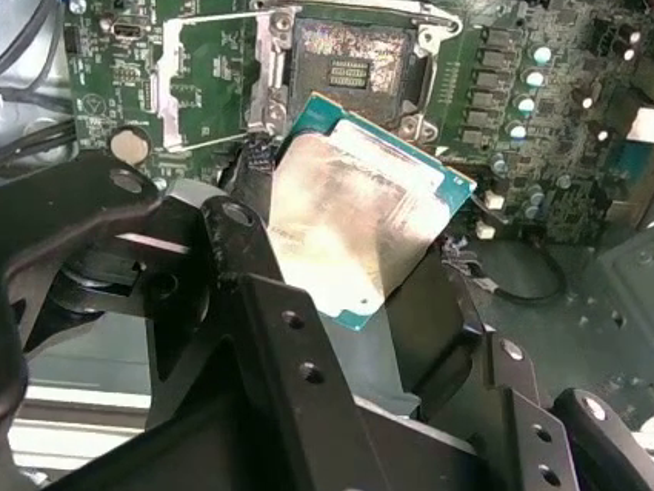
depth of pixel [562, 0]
Somewhere near 0.291 meters.
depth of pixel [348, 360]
Somewhere near 0.274 meters.
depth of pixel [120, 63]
Somewhere near 0.307 meters.
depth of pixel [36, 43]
Somewhere near 0.313 meters.
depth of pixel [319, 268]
Somewhere near 0.150 meters.
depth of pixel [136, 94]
Somewhere near 0.316 meters.
